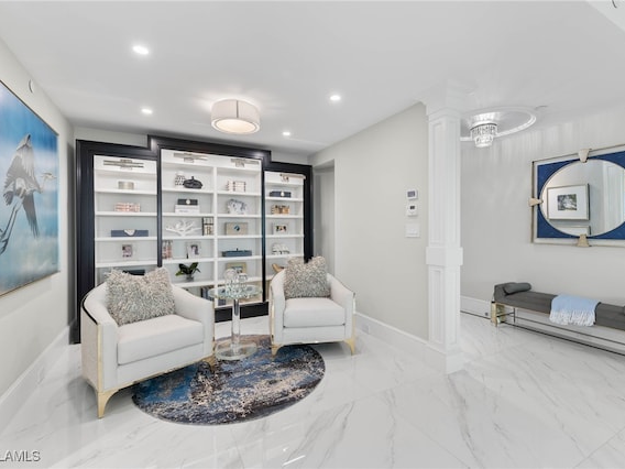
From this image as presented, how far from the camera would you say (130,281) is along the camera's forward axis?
9.11 feet

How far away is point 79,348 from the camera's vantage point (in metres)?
3.43

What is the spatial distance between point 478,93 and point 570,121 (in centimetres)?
164

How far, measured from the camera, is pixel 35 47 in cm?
219

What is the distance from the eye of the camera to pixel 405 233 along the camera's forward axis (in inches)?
130

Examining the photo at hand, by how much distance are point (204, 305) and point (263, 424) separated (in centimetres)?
112

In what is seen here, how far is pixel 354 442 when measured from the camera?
1875 mm

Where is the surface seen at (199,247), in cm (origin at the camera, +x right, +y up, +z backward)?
(-164, -18, -452)

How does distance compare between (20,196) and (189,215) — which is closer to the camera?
(20,196)

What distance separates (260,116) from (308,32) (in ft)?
5.14

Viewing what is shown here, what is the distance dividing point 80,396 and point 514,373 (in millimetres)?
3622

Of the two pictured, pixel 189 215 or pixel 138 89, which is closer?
pixel 138 89

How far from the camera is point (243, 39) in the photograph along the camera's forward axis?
6.86 ft

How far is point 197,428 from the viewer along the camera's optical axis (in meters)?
2.02

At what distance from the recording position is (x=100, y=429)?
202 cm

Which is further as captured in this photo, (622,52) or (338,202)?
(338,202)

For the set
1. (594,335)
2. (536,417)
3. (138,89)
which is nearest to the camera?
(536,417)

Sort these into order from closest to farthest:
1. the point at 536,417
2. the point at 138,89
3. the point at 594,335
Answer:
the point at 536,417, the point at 138,89, the point at 594,335

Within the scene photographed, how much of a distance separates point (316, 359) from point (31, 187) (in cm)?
280

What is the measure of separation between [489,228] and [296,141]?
10.2 feet

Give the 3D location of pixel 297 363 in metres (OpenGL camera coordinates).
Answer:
(-0.14, -1.24, -2.95)

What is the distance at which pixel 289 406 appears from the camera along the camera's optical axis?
88.7 inches

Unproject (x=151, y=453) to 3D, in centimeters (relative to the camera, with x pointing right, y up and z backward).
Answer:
(-93, -127, -180)
